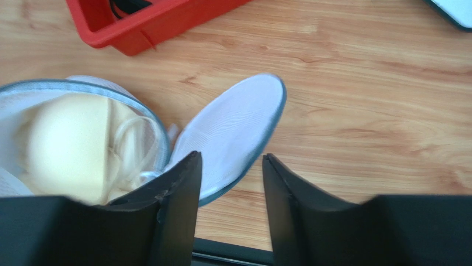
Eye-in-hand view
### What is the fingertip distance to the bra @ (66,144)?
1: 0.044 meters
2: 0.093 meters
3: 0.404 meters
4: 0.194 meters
4

